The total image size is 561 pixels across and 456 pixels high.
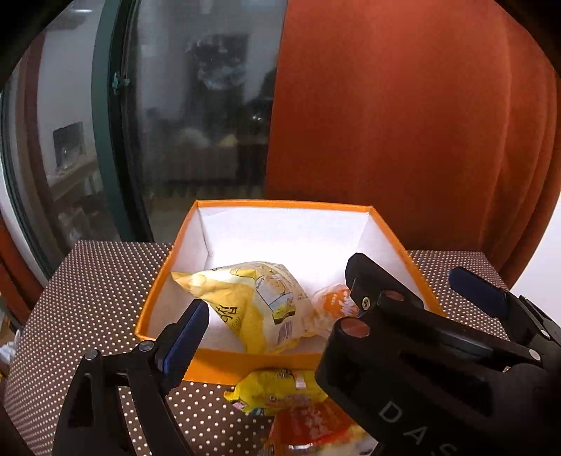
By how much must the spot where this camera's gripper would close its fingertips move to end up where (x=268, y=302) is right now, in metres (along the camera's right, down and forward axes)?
(-0.013, 0.011, 0.040)

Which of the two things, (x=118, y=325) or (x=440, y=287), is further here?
(x=440, y=287)

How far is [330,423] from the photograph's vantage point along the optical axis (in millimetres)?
126

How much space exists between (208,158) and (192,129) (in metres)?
0.076

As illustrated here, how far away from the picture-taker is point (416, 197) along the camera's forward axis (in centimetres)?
33.4

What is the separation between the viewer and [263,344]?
0.163 m

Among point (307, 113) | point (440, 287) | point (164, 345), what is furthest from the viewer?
point (440, 287)

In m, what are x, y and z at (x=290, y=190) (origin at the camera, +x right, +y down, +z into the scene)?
(0.009, -0.080, 0.302)

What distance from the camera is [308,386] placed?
0.137 m

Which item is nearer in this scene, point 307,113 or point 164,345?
point 164,345

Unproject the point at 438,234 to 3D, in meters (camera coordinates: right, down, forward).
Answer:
(0.346, -0.026, 0.395)

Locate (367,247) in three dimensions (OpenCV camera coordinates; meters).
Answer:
(0.120, 0.002, 0.296)

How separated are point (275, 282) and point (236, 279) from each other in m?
0.033

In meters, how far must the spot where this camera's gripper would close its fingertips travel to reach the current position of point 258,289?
0.049

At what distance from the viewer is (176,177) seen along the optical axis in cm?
44.0

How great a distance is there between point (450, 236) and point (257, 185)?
47.7 cm

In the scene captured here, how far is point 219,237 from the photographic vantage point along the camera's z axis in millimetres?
305

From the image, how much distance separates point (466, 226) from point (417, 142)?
28.0 centimetres

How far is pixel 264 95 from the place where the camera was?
1.130 ft

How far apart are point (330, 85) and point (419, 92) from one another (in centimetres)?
15.5

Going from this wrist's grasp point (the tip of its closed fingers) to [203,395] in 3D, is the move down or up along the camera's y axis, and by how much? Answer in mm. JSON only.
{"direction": "down", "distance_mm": 115}

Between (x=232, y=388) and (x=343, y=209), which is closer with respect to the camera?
(x=232, y=388)

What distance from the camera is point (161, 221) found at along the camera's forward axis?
51.0 centimetres

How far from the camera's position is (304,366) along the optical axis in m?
0.141

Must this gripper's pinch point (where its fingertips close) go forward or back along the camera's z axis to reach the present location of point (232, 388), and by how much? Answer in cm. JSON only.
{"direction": "forward", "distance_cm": 4.5}

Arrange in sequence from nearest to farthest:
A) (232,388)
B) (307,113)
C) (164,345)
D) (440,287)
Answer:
1. (164,345)
2. (232,388)
3. (307,113)
4. (440,287)

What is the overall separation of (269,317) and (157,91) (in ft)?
1.576
